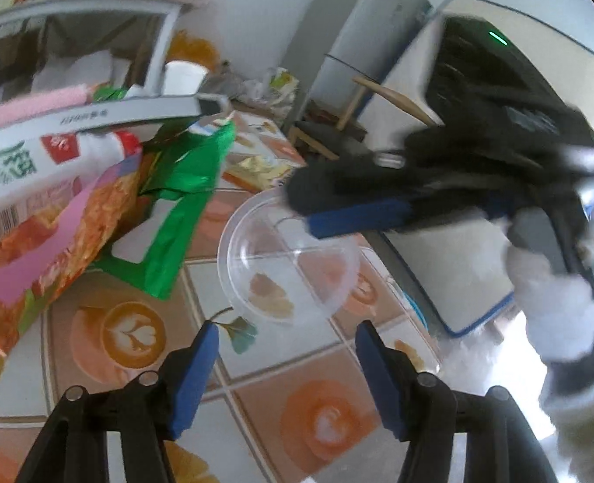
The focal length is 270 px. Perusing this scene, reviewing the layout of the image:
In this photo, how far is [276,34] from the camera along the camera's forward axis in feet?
5.28

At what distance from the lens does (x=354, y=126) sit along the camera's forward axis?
1287 mm

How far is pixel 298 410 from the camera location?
0.444 ft

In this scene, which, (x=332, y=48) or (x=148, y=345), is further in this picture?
(x=332, y=48)

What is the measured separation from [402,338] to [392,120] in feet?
5.12

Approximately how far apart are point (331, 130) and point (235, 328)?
3.471ft

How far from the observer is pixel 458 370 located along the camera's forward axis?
0.95 m

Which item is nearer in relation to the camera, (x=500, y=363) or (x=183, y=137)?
(x=183, y=137)

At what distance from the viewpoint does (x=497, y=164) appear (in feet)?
0.24

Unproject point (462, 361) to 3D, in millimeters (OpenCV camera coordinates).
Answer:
(806, 554, 1012)

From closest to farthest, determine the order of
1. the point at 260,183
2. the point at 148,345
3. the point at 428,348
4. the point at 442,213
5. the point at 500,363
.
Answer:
1. the point at 442,213
2. the point at 148,345
3. the point at 428,348
4. the point at 260,183
5. the point at 500,363

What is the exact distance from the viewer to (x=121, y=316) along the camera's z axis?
0.13m

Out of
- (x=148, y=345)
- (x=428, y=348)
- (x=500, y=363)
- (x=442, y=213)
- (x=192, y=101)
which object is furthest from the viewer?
(x=500, y=363)

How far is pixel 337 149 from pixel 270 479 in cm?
91.7

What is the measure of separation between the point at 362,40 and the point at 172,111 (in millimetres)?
1751

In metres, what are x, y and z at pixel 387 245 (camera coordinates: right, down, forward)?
(0.503, 0.019, 1.431)

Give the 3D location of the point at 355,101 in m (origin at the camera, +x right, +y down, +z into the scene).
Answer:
(0.269, -0.632, 1.074)

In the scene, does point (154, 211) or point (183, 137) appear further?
point (183, 137)

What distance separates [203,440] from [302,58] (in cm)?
203.5

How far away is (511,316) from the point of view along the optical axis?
155.2 centimetres

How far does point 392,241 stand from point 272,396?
4.626 feet

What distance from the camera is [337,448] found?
0.12m

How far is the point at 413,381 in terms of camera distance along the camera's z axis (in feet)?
0.23
